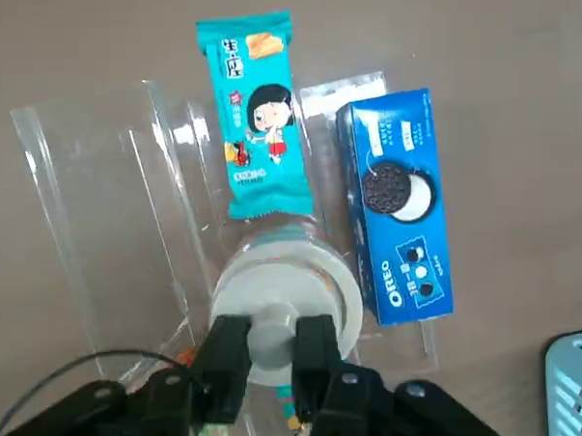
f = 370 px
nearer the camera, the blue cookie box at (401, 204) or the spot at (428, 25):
The blue cookie box at (401, 204).
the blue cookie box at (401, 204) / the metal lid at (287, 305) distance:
16 cm.
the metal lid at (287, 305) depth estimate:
15 cm.
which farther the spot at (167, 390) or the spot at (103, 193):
The spot at (103, 193).
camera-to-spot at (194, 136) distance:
35 cm.
